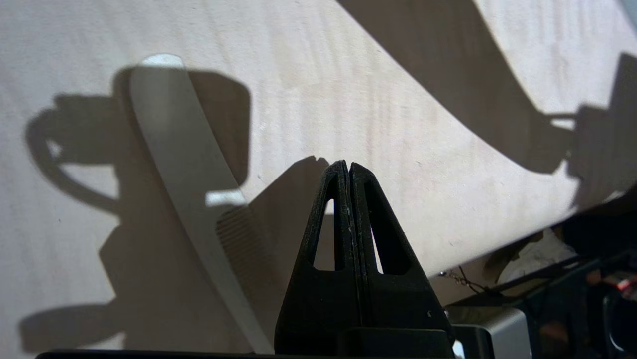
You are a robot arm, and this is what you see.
quick check: the surface at <319, 140> or the surface at <159, 187> closer to cam?
1. the surface at <319, 140>
2. the surface at <159, 187>
=> 2
quick check: the surface at <29, 313> or the surface at <553, 318> closer to cam?
1. the surface at <29, 313>
2. the surface at <553, 318>
=> 1
How far back from the lens is the surface at <62, 220>?
1. 60 millimeters
2. 228 millimeters
3. 117 millimeters
=> 3
Depth to the surface at <54, 268>, please.
1. 41 millimeters
2. 119 millimeters
3. 70 millimeters
=> 2
